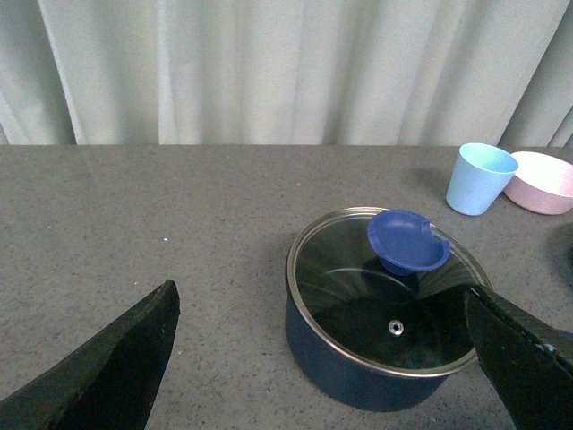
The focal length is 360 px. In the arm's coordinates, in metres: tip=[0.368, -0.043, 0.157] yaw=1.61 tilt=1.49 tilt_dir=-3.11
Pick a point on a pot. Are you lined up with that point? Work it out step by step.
Pot: pixel (377, 336)
Where the gripper would land if it went straight down: below the image
Error right in the image ≈ 0.097 m
Error up in the image ≈ 0.145 m
Image right, in the arm's axes = (cos(yaw), sin(yaw)) = (cos(1.61), sin(1.61)) = (-0.039, 0.999)
Image up, in the arm's axes = (-sin(yaw), cos(yaw)) = (-0.999, -0.039)
Move = error right · image right + error up · image up = 0.097 · (-0.039, 0.999) + 0.145 · (-0.999, -0.039) = (-0.149, 0.091) m
Target = tip + move = (0.368, -0.043) + (-0.149, 0.091) = (0.219, 0.048) m
Length of the move = √((-0.149)² + 0.091²) = 0.175 m
Lined up (within 0.02 m)? 0.175 ≥ 0.02, so no
